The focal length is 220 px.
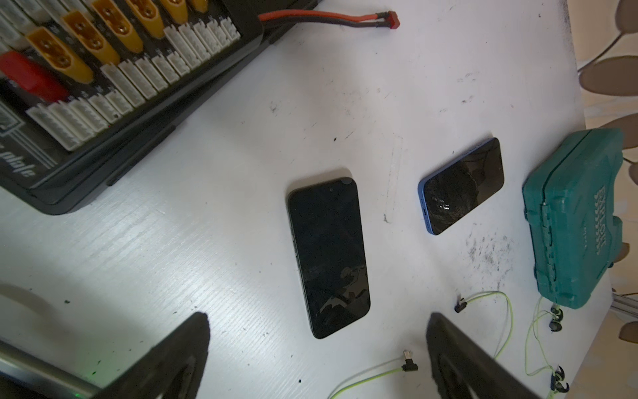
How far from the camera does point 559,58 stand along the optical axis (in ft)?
1.160

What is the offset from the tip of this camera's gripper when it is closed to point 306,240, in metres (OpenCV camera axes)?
(-0.010, -0.015, 0.109)

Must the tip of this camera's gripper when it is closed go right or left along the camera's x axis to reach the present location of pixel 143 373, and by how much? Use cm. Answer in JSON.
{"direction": "left", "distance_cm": 5.0}

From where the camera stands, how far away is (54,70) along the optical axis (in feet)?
0.338

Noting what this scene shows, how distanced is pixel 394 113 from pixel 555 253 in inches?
14.47

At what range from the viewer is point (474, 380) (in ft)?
0.219

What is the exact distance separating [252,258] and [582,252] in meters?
0.500

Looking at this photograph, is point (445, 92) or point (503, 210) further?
point (503, 210)

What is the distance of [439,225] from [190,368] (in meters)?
0.277

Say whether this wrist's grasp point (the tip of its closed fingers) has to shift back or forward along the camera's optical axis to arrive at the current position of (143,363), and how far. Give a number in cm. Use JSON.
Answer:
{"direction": "back", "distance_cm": 2.7}

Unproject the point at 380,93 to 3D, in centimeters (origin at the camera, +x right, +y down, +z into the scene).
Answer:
(6.3, -10.0, 22.5)

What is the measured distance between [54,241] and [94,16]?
0.127 meters

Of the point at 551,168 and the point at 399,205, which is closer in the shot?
the point at 399,205

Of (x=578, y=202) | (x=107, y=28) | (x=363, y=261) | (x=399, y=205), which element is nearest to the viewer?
(x=107, y=28)

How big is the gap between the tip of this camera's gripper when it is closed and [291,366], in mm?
168

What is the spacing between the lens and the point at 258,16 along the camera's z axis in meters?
0.137

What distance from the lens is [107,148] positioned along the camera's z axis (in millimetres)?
119

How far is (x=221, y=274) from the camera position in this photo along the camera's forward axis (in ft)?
0.606

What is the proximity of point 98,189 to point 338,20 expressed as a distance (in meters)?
0.193

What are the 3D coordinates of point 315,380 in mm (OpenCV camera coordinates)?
(-3, 180, 237)

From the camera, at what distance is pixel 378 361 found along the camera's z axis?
273 millimetres

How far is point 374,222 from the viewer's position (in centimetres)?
24.3

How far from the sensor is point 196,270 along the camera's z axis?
17.7cm

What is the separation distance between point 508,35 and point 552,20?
0.115 metres

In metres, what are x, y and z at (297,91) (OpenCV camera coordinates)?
(-0.017, -0.086, 0.191)

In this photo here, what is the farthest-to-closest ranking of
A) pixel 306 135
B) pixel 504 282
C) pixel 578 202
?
pixel 504 282, pixel 578 202, pixel 306 135

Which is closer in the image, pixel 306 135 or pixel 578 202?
pixel 306 135
